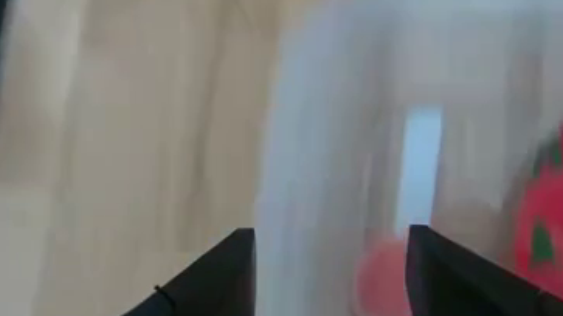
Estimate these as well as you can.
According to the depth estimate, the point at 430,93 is 0.174 m from the camera.
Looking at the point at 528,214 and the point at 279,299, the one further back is the point at 279,299.
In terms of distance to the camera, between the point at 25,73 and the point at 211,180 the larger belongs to the point at 25,73.
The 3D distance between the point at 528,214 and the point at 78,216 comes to 0.171 m.
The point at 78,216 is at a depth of 0.211 m.
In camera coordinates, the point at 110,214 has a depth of 0.206 m.
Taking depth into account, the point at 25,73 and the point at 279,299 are 0.157 m apart.
